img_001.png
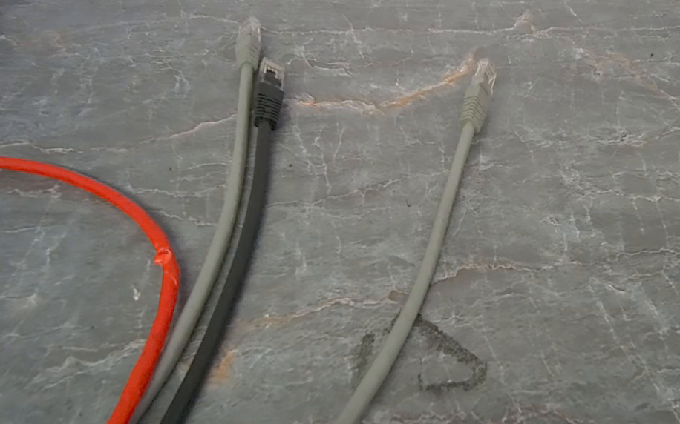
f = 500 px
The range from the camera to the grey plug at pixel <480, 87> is 28.0 cm.
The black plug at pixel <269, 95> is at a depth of 28.9 cm.
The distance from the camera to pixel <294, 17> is 35.5 cm.
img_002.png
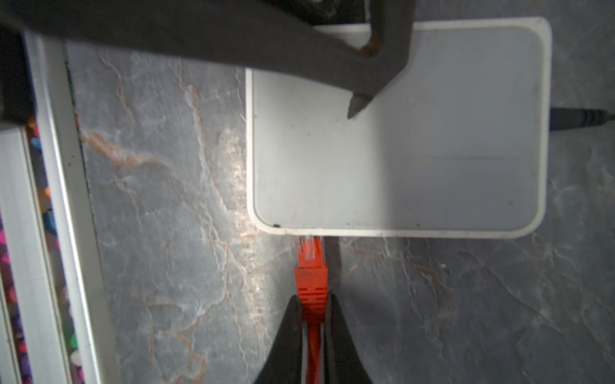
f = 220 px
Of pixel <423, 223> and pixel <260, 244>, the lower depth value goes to pixel <423, 223>.
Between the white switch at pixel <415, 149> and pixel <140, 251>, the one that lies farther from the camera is pixel <140, 251>.
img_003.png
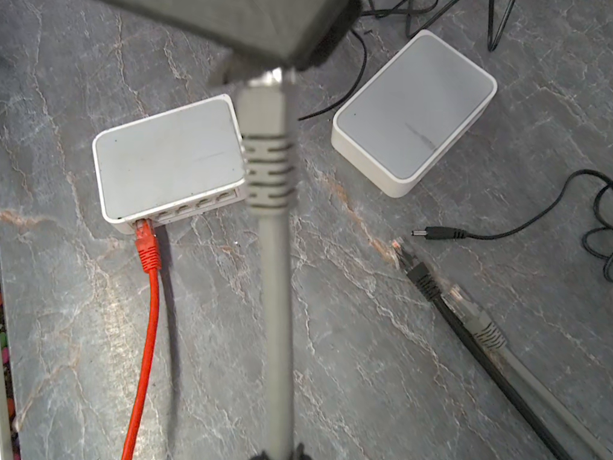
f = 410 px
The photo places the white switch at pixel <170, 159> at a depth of 27.7 cm.
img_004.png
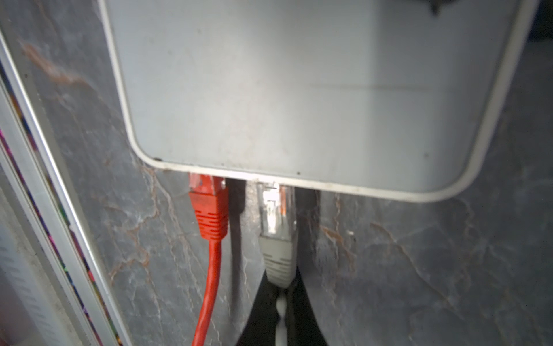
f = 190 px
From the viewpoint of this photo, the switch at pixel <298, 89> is 5.1 cm away.
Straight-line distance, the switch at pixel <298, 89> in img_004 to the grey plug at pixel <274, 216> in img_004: 4.0 cm.
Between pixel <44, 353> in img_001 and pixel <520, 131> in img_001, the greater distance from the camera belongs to pixel <520, 131> in img_001.
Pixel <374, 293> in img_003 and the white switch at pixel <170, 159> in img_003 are 16.2 cm apart.
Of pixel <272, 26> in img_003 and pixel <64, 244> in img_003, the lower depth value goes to pixel <272, 26> in img_003.
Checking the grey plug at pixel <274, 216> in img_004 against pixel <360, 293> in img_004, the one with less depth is the grey plug at pixel <274, 216> in img_004.
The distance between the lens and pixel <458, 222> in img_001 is 22.3 cm.
